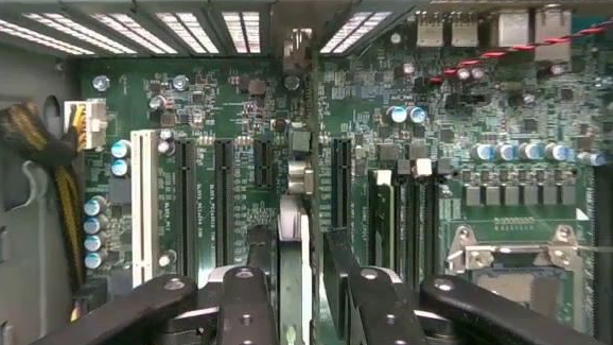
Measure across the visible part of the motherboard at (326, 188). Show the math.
Real span ≈ 27.5 cm
Edge pixels: (84, 194), (593, 183)
Apparent span = √((593 − 84)² + (194 − 183)²) = 509 px
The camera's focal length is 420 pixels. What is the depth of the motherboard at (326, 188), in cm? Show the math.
Depth = focal length × real span ÷ apparent span = 420 × 27.5 ÷ 509 = 22.7 cm
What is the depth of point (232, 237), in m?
0.219
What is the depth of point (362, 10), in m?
0.125
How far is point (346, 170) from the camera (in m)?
0.218
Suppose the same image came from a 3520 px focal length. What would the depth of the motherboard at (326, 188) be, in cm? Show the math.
Depth = focal length × real span ÷ apparent span = 3520 × 27.5 ÷ 509 = 190.2 cm
